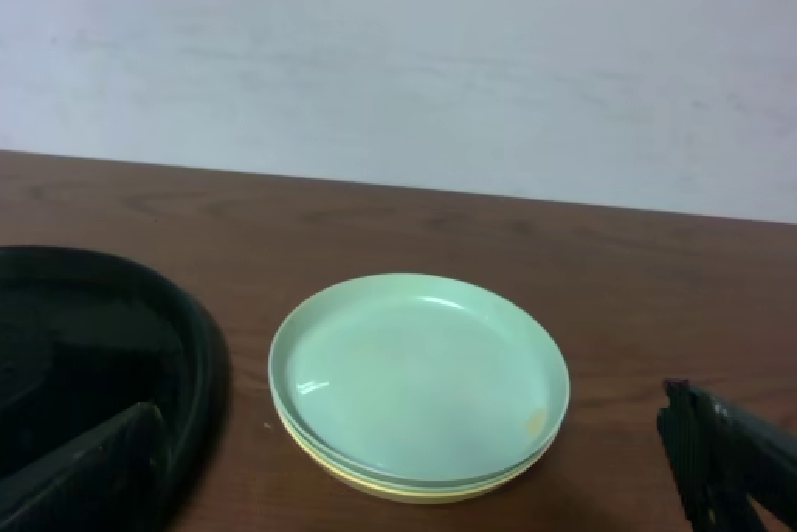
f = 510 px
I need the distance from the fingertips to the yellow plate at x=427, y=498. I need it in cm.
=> 18.1 centimeters.
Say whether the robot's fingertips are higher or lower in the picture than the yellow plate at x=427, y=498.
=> Higher.
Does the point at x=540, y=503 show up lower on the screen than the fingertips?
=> Yes.
